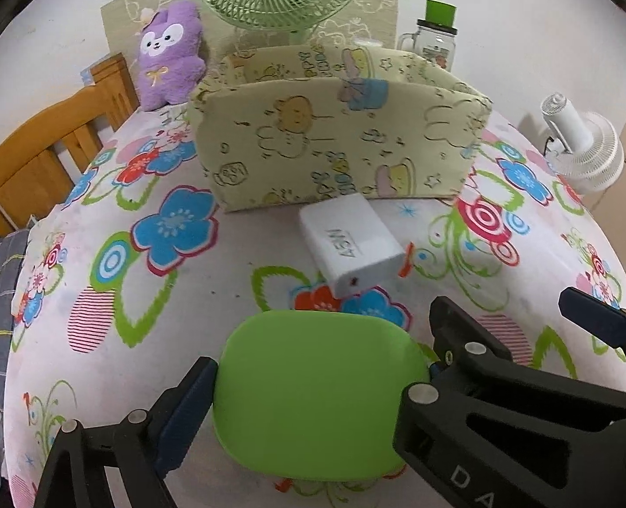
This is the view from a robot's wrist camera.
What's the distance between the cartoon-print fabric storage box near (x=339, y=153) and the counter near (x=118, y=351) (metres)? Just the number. 0.196
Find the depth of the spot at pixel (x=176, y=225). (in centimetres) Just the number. 20.1
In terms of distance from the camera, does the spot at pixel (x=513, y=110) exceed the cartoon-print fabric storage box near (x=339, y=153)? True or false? True.
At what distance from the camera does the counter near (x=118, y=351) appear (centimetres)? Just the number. 13.9
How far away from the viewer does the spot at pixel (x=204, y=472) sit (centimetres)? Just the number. 9.9
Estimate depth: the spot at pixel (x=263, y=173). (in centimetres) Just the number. 17.6
